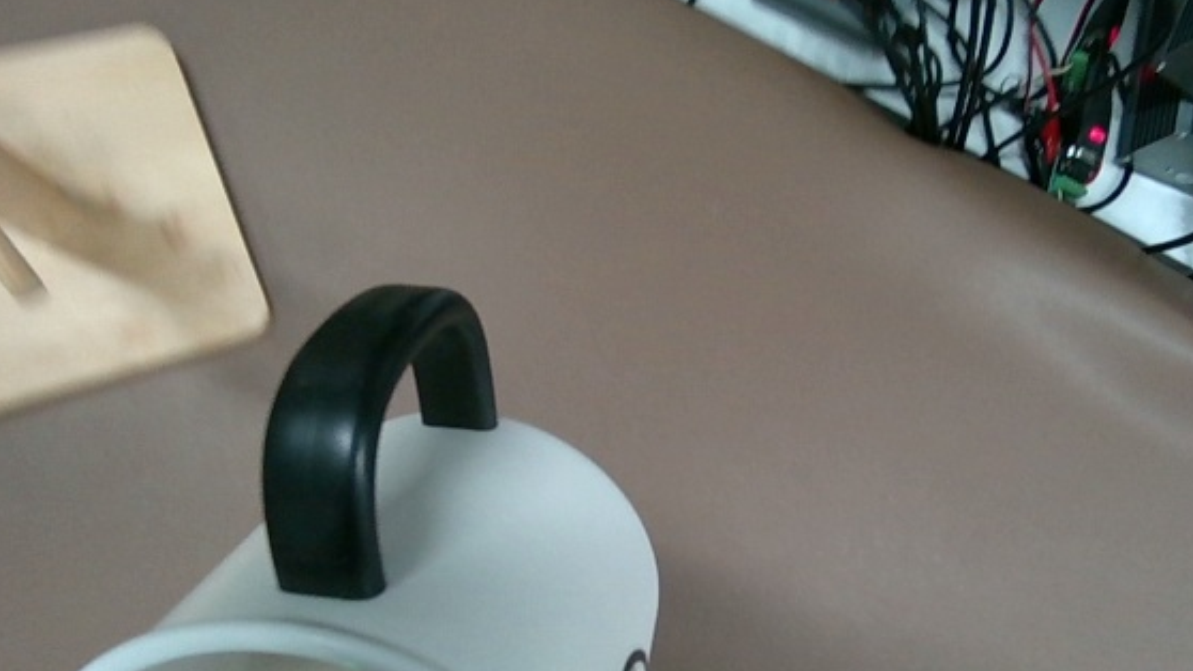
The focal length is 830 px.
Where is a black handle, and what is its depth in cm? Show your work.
Location: (390, 330)
Endpoints: (275, 565), (460, 296)
Apparent size = sqrt((460 - 275)^2 + (565 - 296)^2) = 326 px
Actual size: about 5.1 cm
Depth = focal length * actual size / apparent size = 830 * 5.1 / 326 = 13.0 cm
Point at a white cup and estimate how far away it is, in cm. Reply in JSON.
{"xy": [509, 622], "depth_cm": 12.8}
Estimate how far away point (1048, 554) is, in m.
0.566
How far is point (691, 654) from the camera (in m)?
0.495
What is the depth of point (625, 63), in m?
0.495
